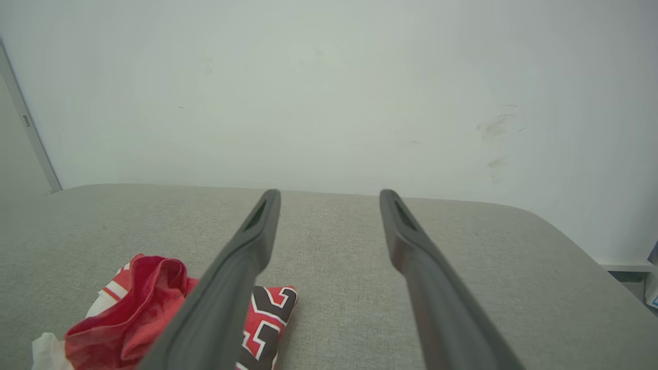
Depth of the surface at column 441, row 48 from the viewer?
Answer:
56.8cm.
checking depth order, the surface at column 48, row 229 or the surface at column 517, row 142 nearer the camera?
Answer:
The surface at column 48, row 229.
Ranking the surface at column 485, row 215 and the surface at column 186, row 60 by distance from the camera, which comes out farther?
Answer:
The surface at column 186, row 60.
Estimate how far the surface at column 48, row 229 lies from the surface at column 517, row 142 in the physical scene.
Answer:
99.2cm.
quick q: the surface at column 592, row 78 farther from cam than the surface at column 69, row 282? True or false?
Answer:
True.
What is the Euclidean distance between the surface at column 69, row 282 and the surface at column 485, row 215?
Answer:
61.7cm.
